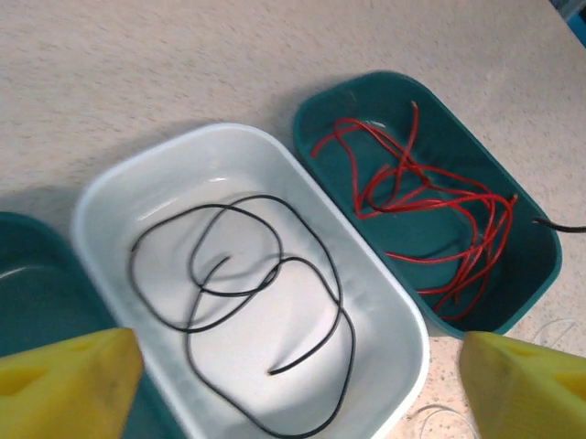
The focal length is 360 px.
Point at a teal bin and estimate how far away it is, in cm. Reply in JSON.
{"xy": [377, 98], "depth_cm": 36.9}
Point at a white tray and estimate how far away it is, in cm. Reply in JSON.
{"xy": [222, 162], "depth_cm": 31.2}
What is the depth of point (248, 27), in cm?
42.9
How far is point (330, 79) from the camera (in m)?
0.42
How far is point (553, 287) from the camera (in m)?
0.36
